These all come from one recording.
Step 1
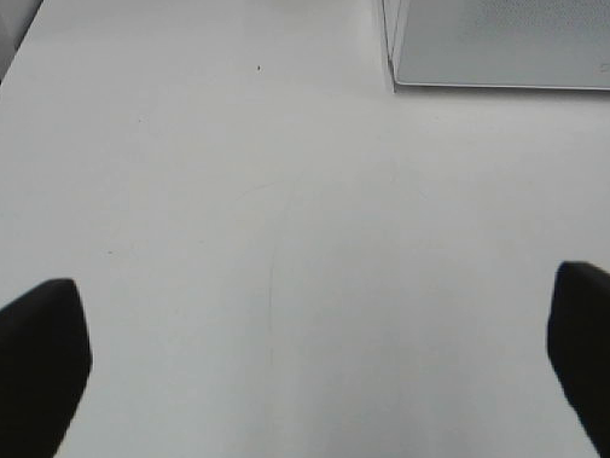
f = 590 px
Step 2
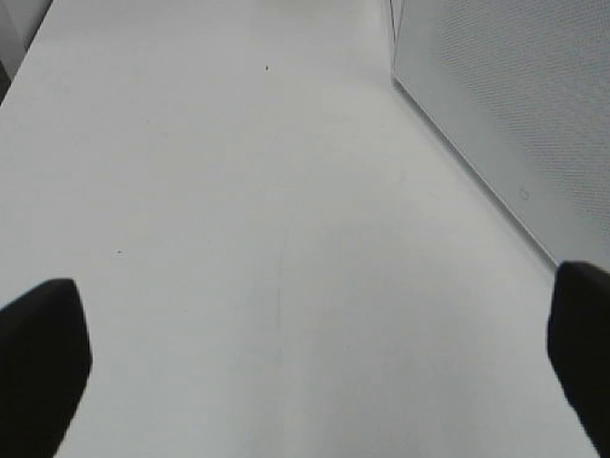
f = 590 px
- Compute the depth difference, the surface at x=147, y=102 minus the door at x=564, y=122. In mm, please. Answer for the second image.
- The gap is 175 millimetres.
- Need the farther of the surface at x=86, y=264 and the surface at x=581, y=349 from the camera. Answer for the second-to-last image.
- Looks like the surface at x=86, y=264.
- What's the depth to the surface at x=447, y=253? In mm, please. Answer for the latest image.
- The surface at x=447, y=253 sits about 439 millimetres away.
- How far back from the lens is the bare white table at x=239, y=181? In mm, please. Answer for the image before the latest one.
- 480 millimetres.
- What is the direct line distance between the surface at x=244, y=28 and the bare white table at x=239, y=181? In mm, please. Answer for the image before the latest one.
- Roughly 207 millimetres in a straight line.
